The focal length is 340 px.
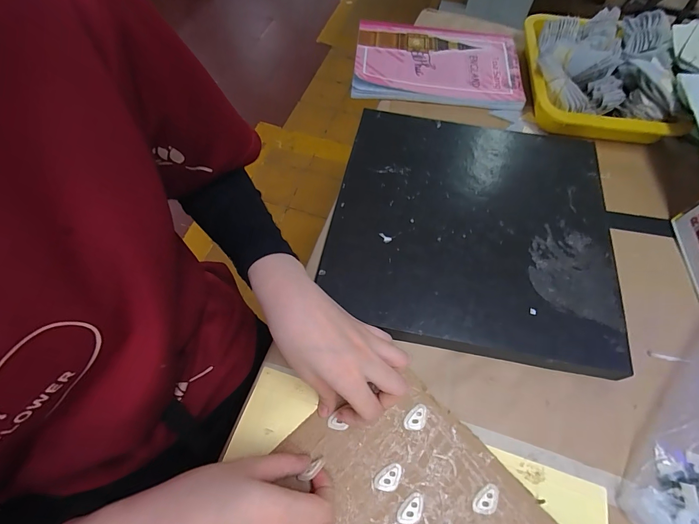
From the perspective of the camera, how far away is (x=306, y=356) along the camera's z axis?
267mm

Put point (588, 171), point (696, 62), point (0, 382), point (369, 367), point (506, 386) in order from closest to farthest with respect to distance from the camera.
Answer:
point (0, 382) → point (369, 367) → point (506, 386) → point (588, 171) → point (696, 62)

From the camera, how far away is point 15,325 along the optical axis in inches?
7.30

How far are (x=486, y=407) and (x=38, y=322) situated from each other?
34.2 centimetres

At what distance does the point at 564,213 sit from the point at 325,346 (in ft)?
1.033

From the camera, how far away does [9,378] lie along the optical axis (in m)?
0.198

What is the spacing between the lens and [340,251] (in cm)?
36.5

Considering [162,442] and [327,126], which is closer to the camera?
[162,442]

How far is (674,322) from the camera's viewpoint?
1.173 feet

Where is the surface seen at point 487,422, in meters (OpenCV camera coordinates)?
(0.125, 0.146, 0.312)

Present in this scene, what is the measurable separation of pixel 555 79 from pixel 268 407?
525 millimetres

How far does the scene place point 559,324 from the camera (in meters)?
0.333

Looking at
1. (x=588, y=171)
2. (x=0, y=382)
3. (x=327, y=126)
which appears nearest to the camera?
(x=0, y=382)

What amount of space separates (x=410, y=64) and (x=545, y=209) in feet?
0.937

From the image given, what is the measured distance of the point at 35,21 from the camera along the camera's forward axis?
0.471 ft

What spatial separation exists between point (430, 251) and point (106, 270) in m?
0.280

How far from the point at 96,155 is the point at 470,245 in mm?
326

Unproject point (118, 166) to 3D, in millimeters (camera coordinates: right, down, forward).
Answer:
(-125, -52, 186)

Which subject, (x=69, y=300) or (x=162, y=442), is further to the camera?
(x=162, y=442)

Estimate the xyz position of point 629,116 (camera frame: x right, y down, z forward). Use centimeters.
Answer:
(36.3, -18.8, 44.6)

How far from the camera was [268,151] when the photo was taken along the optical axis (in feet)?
4.475

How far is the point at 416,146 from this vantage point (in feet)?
1.424
